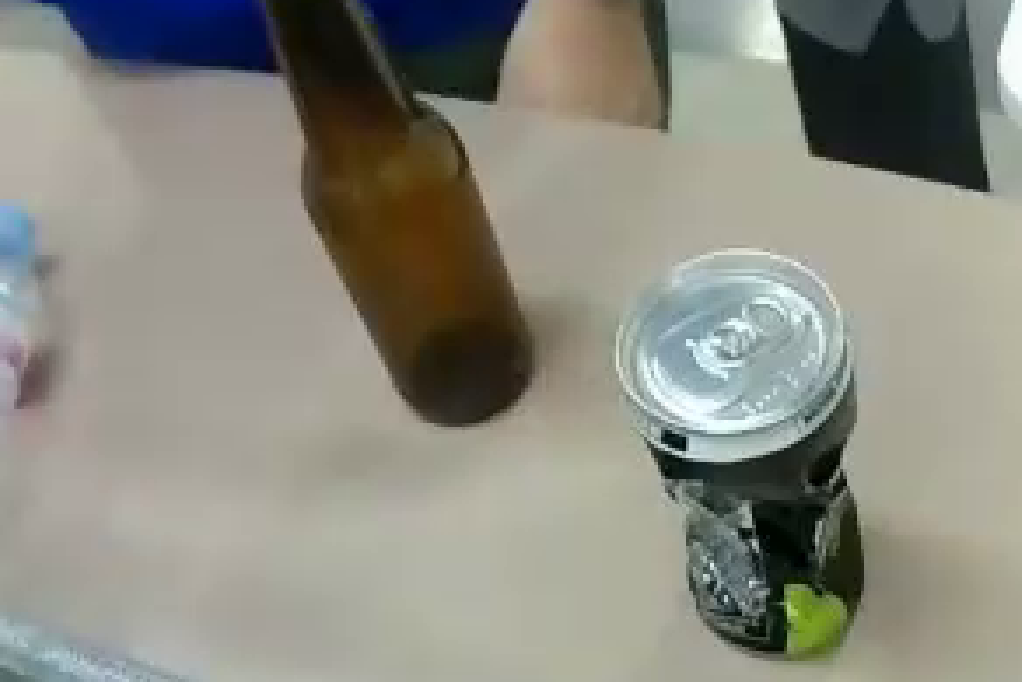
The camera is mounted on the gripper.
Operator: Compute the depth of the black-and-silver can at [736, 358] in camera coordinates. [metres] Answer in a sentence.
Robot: The z-distance from the camera to the black-and-silver can at [736, 358] is 0.288 metres.
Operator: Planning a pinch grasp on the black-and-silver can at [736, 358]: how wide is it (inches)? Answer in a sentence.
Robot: The breadth of the black-and-silver can at [736, 358] is about 1.9 inches.
